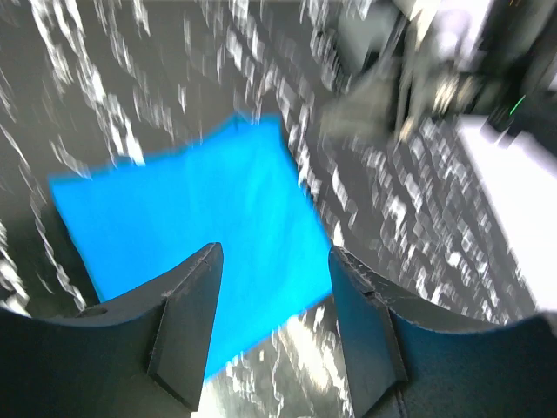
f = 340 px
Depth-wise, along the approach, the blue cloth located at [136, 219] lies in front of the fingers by 9.8 centimetres.
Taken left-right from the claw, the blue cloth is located 12.0 centimetres left.
